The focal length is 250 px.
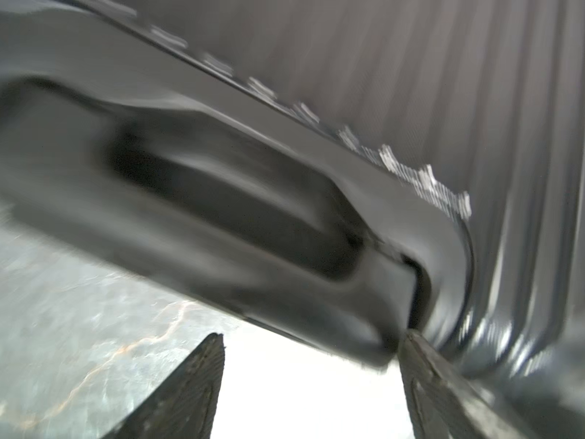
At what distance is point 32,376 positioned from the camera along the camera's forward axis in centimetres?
24.9

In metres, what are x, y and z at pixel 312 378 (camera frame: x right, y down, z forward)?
(0.024, 0.170, 0.284)

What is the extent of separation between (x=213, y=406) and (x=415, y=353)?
0.073 metres

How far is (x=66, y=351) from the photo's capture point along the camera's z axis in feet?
0.841

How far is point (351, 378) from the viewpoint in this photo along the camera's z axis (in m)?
0.290

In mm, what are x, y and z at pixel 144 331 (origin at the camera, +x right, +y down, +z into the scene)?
(-151, 108, 269)

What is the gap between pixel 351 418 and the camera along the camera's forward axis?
0.282 metres

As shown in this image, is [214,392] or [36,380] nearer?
[214,392]

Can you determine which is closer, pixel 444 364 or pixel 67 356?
pixel 444 364

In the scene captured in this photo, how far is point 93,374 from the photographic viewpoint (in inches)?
10.08

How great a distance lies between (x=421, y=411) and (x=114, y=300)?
296mm

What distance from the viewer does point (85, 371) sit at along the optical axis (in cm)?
25.6

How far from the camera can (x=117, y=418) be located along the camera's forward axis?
0.827 ft

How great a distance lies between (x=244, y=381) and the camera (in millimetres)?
274

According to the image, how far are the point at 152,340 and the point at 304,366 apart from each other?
164 mm

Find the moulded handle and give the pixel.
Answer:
(227,213)

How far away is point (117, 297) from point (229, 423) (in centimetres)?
16.8

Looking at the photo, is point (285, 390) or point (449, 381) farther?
point (285, 390)
